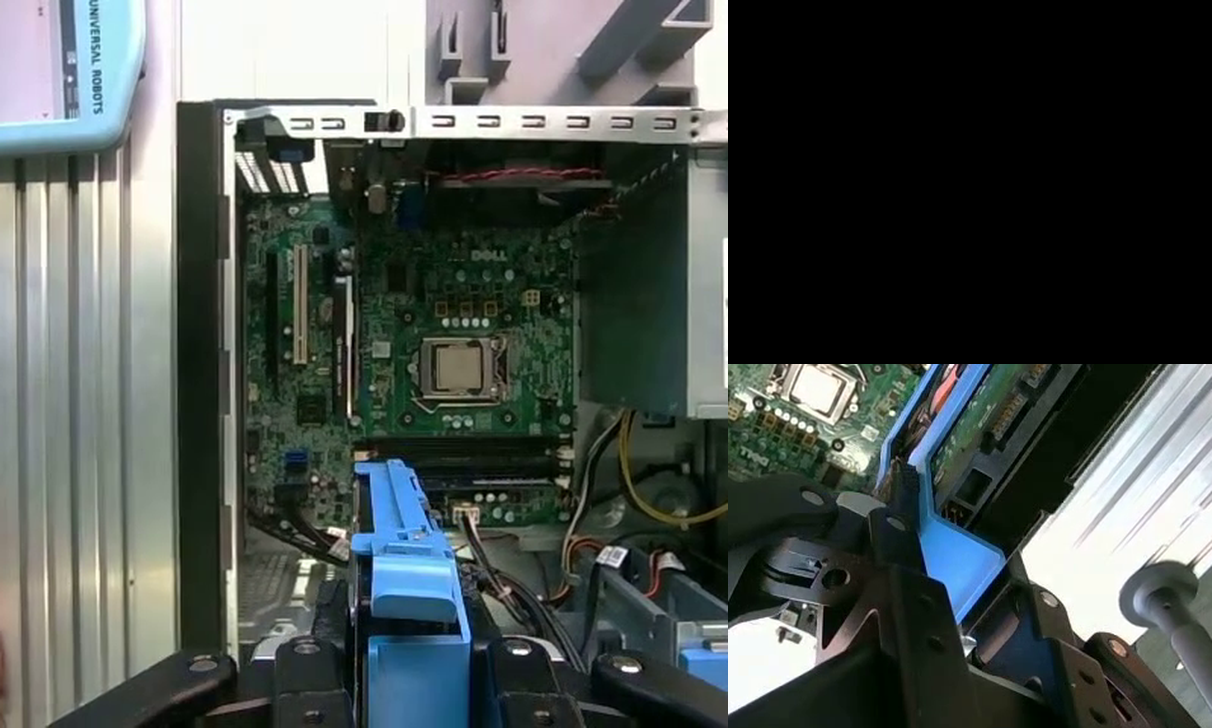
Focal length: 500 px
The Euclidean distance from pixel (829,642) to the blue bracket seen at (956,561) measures 4.0 centimetres.
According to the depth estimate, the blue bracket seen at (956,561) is 12.8 centimetres from the camera.
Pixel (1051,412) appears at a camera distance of 12.9 centimetres.
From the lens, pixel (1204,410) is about 46.8 centimetres away.
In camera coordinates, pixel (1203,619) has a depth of 166.8 centimetres.
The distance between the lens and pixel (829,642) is 10.2 centimetres.
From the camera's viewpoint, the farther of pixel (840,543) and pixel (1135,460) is pixel (1135,460).
